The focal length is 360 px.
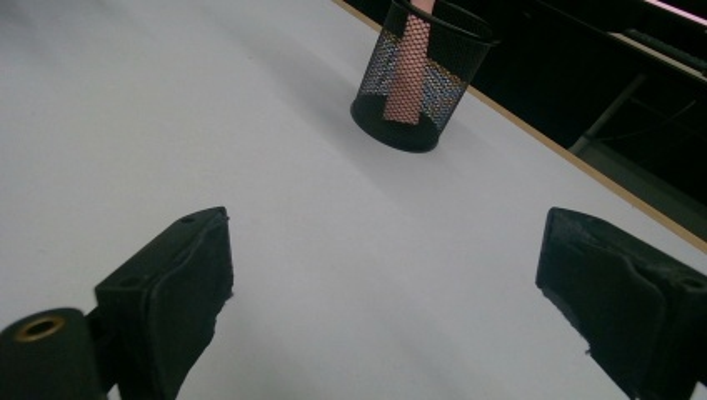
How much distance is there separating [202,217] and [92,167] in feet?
0.434

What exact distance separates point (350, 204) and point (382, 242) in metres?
0.032

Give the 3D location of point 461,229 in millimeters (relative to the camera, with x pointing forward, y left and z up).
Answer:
(240, -72, -19)

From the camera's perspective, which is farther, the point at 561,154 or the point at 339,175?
the point at 561,154

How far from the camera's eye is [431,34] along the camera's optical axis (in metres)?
0.241

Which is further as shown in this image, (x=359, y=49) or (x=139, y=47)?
(x=359, y=49)

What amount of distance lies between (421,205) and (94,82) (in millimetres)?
223

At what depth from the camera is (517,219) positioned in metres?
0.274

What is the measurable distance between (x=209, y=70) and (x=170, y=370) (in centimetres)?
26.8

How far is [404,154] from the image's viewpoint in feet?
0.944

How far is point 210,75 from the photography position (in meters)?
0.276

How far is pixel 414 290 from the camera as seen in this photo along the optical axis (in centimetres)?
18.8

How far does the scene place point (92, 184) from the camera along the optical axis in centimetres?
17.0

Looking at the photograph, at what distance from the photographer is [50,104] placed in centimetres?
19.9

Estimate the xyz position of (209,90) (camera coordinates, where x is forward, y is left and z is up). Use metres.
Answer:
(0.261, 0.103, 0.080)

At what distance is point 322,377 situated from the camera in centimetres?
14.0

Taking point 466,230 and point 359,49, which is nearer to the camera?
point 466,230

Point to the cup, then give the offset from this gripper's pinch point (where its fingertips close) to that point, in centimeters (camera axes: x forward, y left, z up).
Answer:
(421, 75), offset (14.7, -4.1, 9.8)
